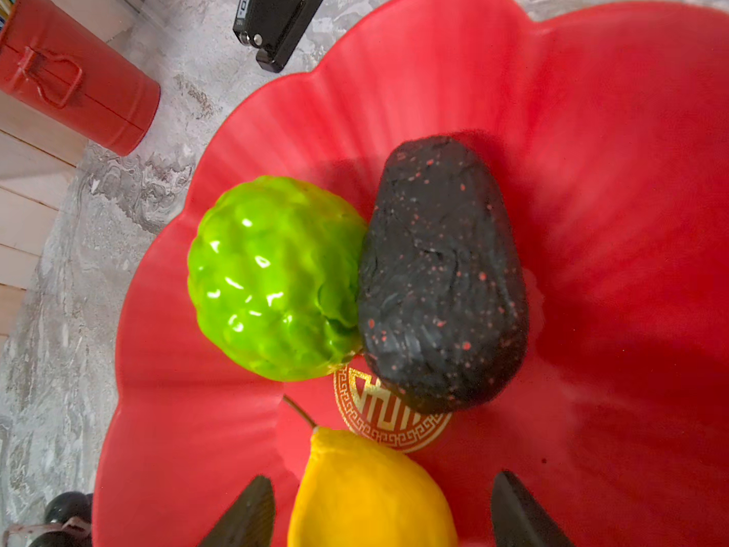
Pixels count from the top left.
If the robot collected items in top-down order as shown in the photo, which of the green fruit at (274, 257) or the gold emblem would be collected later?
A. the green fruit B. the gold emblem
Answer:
B
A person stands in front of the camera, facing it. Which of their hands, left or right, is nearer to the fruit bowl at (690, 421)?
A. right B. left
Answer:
B
